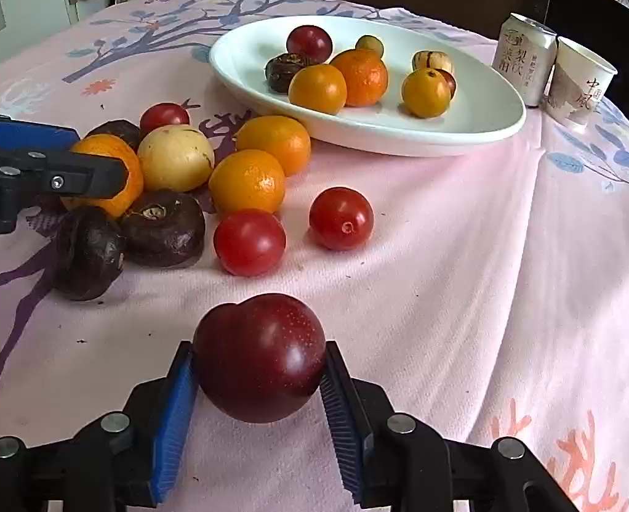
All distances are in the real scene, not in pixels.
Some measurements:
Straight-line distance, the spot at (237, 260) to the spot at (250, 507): 9.5 centimeters.
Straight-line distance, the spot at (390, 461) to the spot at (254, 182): 13.0 centimeters.
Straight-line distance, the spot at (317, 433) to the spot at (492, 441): 6.9 centimeters.
